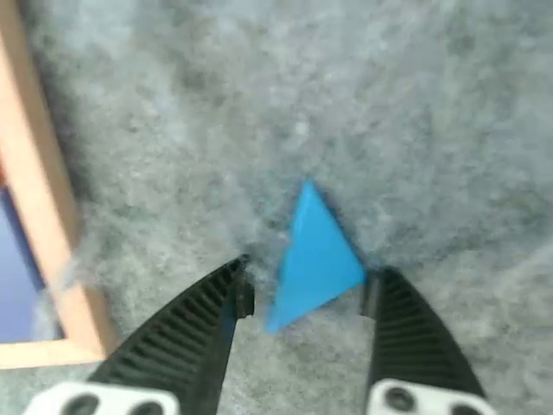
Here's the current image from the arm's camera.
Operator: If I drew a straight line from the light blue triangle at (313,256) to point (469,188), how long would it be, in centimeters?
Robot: Approx. 4.7 centimeters.
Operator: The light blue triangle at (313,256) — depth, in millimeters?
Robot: Approx. 112 millimeters.
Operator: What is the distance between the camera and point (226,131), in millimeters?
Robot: Approx. 100 millimeters.
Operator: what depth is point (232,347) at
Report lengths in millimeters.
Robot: Approx. 128 millimeters.
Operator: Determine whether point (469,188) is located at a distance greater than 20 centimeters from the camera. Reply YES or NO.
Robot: NO.
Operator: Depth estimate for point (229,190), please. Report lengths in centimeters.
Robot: Approx. 10.7 centimeters.
